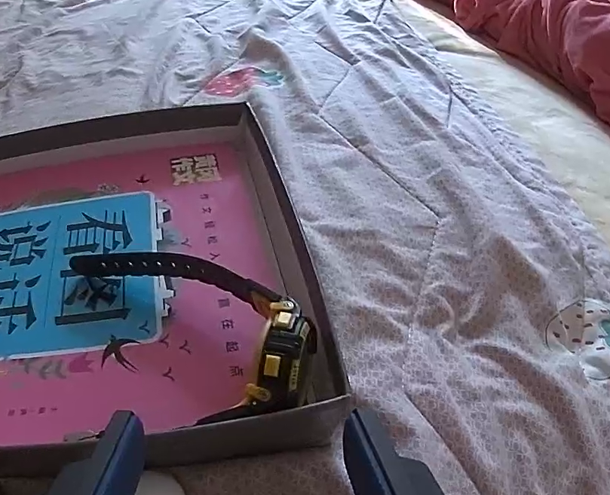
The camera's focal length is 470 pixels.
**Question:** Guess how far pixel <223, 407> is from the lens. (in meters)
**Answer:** 0.180

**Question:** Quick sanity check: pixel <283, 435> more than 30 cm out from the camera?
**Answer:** No.

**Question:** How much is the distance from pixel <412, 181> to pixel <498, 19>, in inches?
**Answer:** 19.5

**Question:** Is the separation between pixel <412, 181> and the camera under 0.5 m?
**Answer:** Yes.

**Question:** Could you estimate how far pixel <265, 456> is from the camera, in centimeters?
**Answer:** 16.9

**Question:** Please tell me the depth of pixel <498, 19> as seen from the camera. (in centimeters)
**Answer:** 62.5

